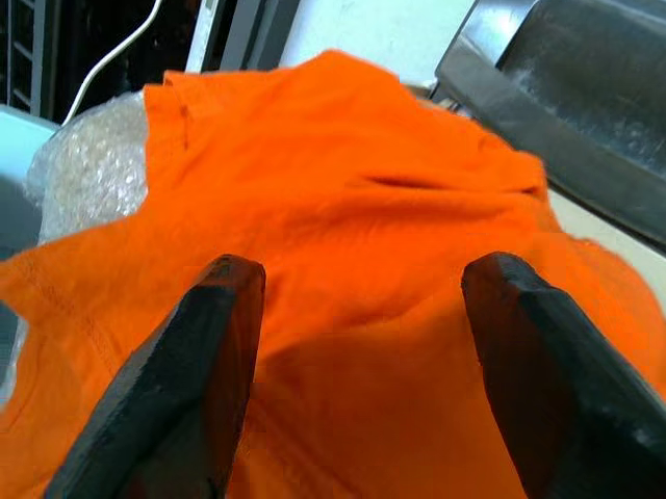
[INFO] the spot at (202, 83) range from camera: 0.216 m
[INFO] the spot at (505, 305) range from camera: 0.081 m
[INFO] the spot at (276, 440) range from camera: 0.098 m
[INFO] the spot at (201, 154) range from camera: 0.165 m
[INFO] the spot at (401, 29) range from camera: 0.615 m
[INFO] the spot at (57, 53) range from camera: 1.097 m
